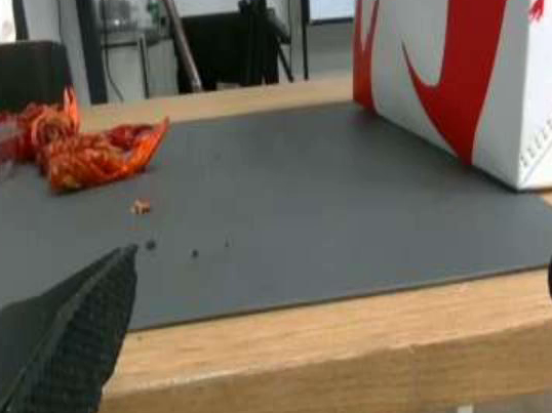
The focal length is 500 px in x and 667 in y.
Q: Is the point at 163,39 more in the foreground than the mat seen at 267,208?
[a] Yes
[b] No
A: [b]
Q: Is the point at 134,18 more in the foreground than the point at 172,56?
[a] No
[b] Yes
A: [b]
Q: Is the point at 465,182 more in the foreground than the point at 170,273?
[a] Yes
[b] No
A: [b]
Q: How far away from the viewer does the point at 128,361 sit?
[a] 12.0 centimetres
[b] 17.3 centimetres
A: [b]
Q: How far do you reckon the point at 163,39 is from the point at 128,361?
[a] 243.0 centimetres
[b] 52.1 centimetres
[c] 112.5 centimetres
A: [a]
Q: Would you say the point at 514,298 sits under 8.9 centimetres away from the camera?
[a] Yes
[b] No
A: [b]
